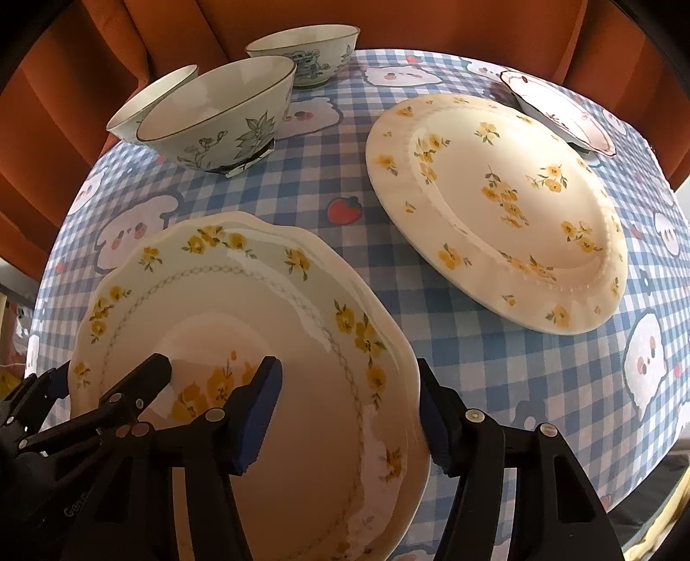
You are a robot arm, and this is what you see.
What depth does the camera see pixel 320,455 at?
Estimated at 10.5 cm.
Between pixel 320,455 and pixel 402,329, what's the distance?
Best guess: 7.5 cm.
What's the distance to pixel 402,227 from the camera position?
About 11.5 cm.
How far does pixel 506,488 lie from the point of view of this shot?
The camera is 9.7 cm from pixel 506,488.
